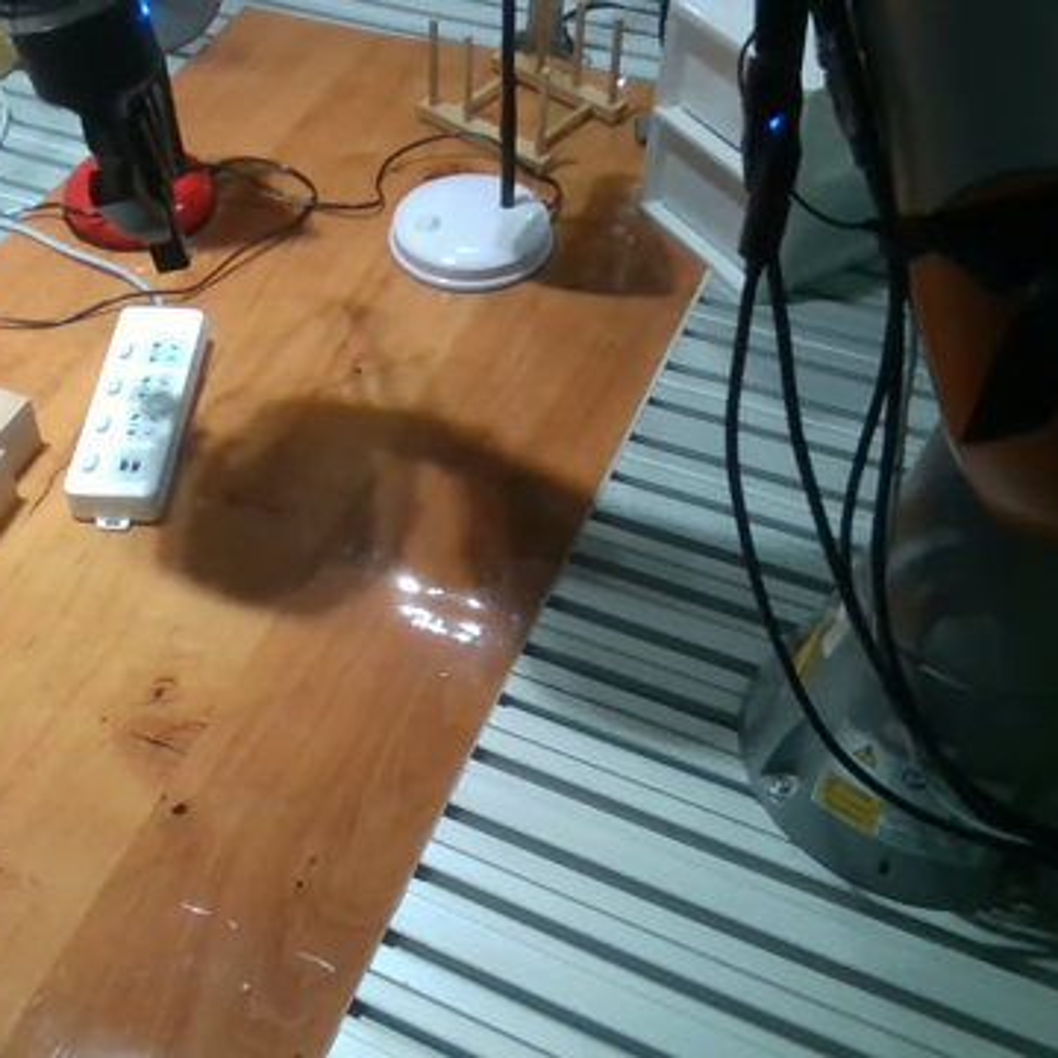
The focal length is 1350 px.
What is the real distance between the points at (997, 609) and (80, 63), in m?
0.544
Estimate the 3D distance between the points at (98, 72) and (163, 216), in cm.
10.2
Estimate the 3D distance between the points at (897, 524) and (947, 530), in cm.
2.5
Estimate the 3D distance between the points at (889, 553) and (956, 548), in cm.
3.3
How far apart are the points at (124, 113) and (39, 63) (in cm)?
5.5
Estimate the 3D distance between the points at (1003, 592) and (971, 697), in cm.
5.5
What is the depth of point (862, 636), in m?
0.705
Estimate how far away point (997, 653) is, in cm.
65.7
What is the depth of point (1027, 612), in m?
0.655
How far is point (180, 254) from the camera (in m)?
0.830
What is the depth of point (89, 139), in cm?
74.6
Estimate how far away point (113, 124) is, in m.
0.743
